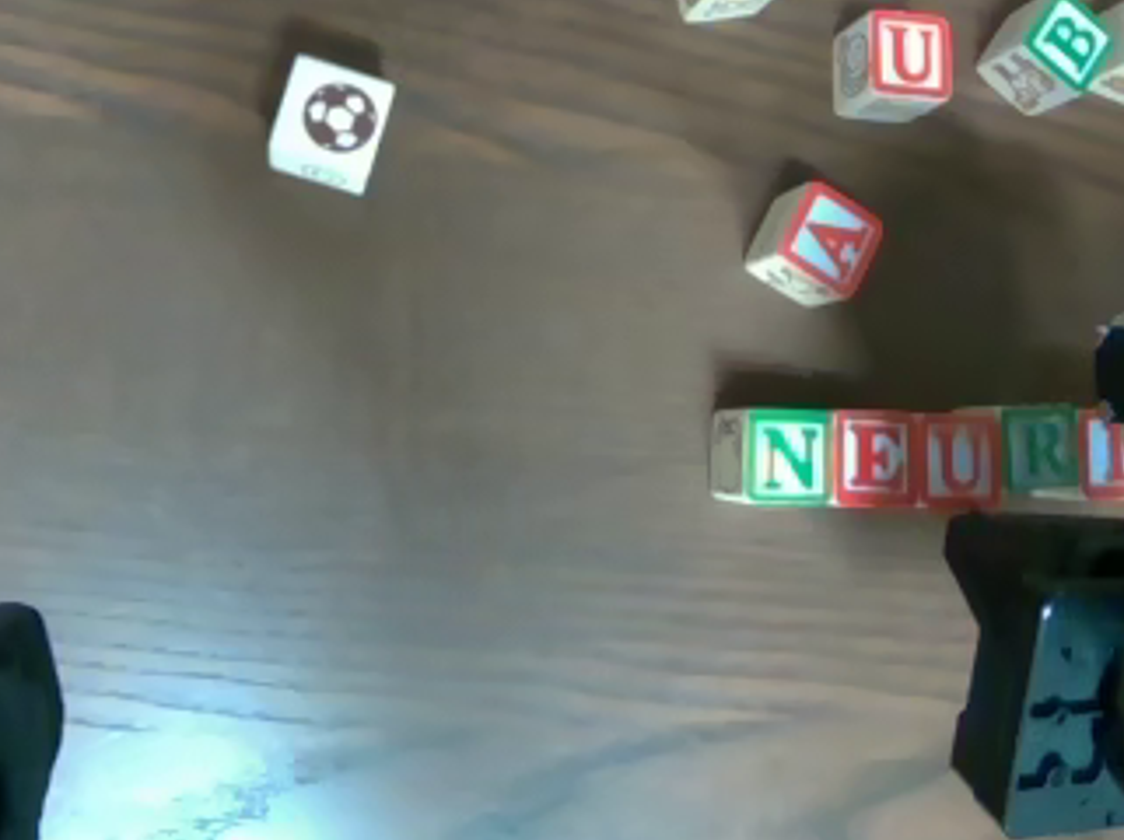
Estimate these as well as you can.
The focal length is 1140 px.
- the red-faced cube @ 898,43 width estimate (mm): 39
